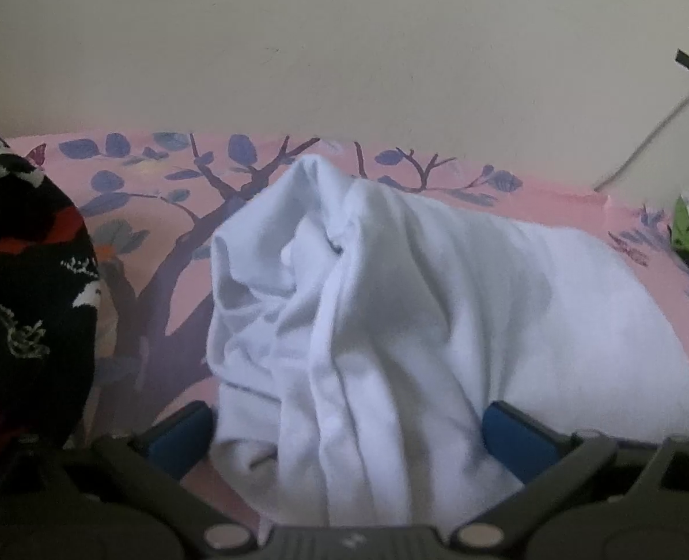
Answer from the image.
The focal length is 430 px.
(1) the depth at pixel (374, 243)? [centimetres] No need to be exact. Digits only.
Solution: 13
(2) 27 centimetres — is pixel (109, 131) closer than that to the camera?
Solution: no
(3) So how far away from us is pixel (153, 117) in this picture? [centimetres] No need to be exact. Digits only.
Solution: 39
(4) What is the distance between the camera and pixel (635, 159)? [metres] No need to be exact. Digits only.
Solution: 0.48
